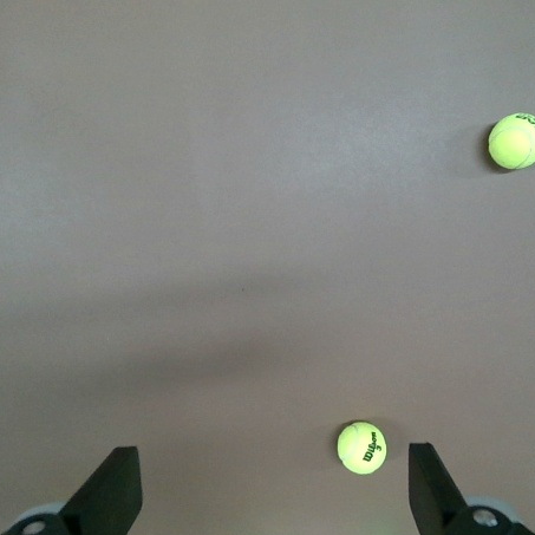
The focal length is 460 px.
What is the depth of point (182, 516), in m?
0.696
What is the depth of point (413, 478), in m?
0.149
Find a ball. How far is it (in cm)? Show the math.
Position in the image: (361, 449)
Edge pixels: (361, 421), (361, 474)
Size in pixels = 474 - 421 = 53 px
Physical size: about 7.0 cm
Distance = focal length * physical size / size in pixels = 460 * 7.0 / 53 = 60.8 cm
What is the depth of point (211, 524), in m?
0.700
